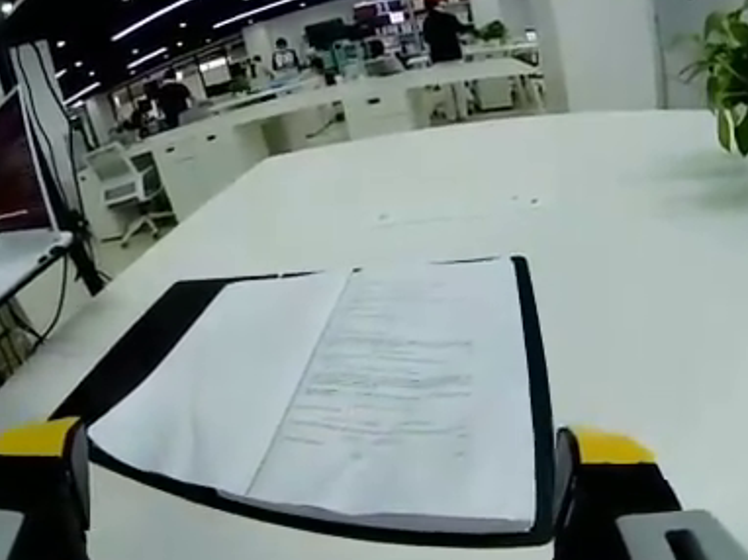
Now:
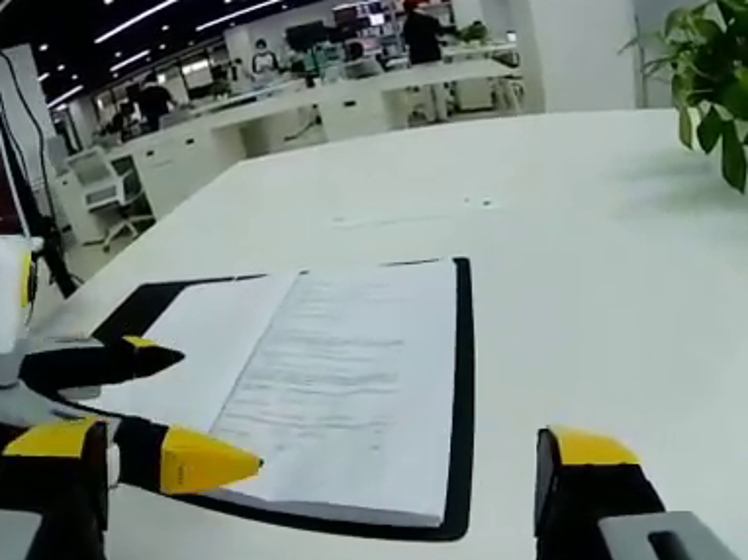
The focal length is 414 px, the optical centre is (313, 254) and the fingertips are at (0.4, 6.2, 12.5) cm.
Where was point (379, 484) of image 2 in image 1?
[469, 492]
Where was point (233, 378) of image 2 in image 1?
[295, 382]
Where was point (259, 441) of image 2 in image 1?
[332, 449]
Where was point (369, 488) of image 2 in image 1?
[459, 497]
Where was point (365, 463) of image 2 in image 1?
[451, 470]
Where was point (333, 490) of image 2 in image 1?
[422, 500]
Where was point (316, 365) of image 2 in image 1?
[382, 367]
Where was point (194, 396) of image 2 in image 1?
[253, 401]
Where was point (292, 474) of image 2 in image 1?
[373, 484]
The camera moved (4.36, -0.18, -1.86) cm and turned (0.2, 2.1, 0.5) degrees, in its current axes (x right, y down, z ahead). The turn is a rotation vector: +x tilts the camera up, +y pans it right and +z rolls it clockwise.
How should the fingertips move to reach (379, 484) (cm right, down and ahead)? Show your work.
Same point in image 1: (469, 492)
Lens distortion: too large to triangulate
Estimated depth: about 22.3 cm
Right of the camera: about 4.0 cm
Down from the camera: about 14.0 cm
Offset = (right, down, depth) - fingertips = (4.0, 14.0, 22.3) - (0.4, 6.2, 12.5) = (3.6, 7.8, 9.8) cm
If I closed now, would that point be between the fingertips? no
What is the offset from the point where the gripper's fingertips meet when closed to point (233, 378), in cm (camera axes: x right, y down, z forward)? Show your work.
Same point in image 1: (295, 382)
Lens distortion: small
Without the rotation = (295, 382) rotated by (-0.2, -2.1, -0.5) degrees = (281, 384)
Shift in x = 281 - 233 = 48 px
Pixels from centre = 281 - 313 = -32 px
Depth = (focal length * move right - pixels from centre * move ahead) / shift = (414 * 4.36 - (-32) * (-1.86)) / 48 = (1805.04 - 59.52) / 48 = 1745.52 / 48 = 36.4 cm
Right of the camera: about -7.3 cm
Down from the camera: about 11.4 cm
Offset = (right, down, depth) - fingertips = (-7.3, 11.4, 36.4) - (0.4, 6.2, 12.5) = (-7.7, 5.2, 23.9) cm
If I closed now, would that point be between the fingertips? no
